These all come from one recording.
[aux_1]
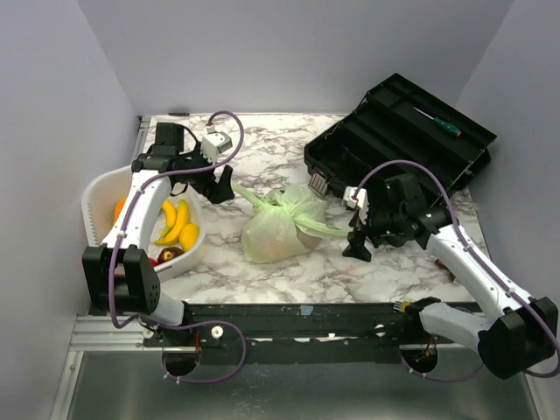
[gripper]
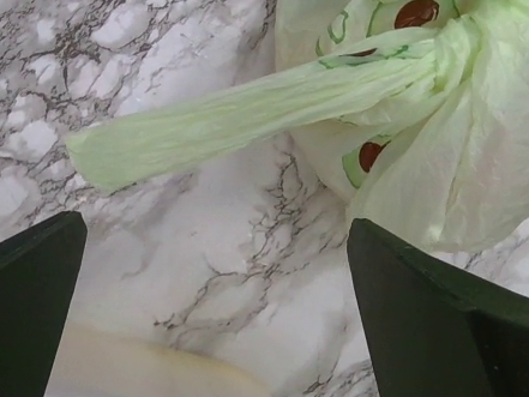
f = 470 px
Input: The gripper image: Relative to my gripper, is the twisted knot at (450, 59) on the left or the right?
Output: right
